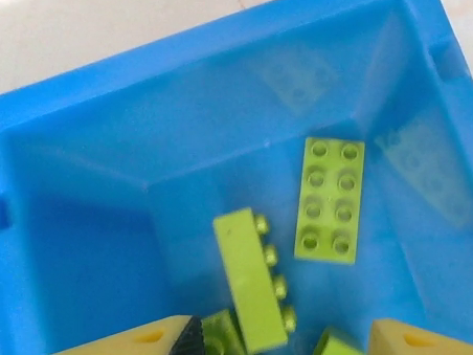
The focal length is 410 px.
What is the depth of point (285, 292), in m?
0.193
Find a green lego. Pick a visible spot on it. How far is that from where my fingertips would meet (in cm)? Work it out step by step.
Where the fingertips would meet: at (284, 336), depth ≈ 9.4 cm
Green lego: at (328, 220), depth ≈ 21.4 cm
Forward = object depth - fingertip depth = 21.4 - 9.4 = 12.0 cm
Right of the fingertips ≈ 2.4 cm
Down from the fingertips ≈ -1.8 cm
Total distance = √(forward² + right² + down²) = √(12.0² + 2.4² + (-1.8)²) = 12.4 cm
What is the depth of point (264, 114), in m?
0.184
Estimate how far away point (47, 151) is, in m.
0.141
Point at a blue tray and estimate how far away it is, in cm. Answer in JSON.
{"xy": [90, 176], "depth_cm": 17.2}
